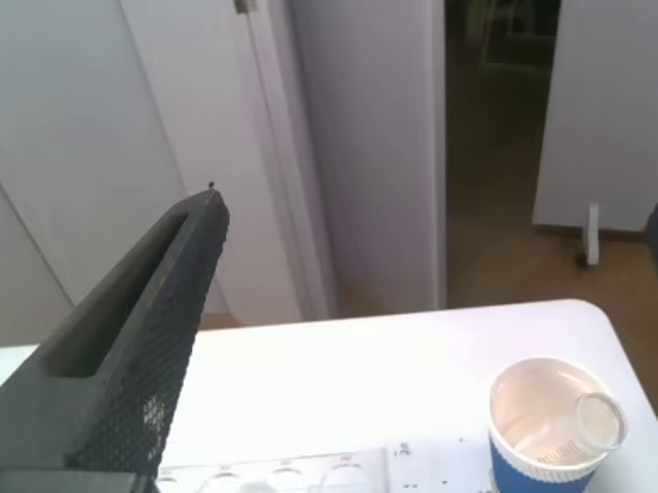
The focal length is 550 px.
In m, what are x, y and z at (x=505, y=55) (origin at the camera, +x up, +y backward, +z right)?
(0.871, -2.425, 0.805)

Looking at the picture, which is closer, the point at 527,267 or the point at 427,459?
the point at 427,459

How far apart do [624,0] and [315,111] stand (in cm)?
69.7

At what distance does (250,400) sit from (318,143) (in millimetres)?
839

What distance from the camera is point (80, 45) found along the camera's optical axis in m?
1.087

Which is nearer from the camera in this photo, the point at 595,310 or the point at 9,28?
the point at 595,310

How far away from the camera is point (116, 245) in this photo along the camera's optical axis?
1407 millimetres

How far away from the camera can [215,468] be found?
0.418m

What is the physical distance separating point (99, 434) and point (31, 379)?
0.013 meters

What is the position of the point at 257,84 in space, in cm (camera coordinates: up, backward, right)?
(24.1, -83.2, -10.4)

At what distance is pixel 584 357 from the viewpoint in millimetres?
434

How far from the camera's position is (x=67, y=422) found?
0.074 m

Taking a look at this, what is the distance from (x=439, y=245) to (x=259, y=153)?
1.504 ft

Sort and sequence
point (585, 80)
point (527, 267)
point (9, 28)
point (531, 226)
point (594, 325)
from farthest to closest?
1. point (531, 226)
2. point (527, 267)
3. point (585, 80)
4. point (9, 28)
5. point (594, 325)

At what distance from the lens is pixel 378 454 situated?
40.3cm

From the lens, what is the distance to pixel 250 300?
4.336 ft

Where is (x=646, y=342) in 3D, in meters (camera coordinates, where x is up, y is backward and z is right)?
(-0.230, -1.238, 0.756)

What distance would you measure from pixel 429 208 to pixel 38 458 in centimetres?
106.6

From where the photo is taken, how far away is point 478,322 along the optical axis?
477 millimetres

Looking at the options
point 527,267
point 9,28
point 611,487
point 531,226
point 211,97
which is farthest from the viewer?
point 531,226

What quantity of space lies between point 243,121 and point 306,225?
22.3 centimetres

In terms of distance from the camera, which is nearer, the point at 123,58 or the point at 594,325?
the point at 594,325

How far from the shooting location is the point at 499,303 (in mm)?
1402
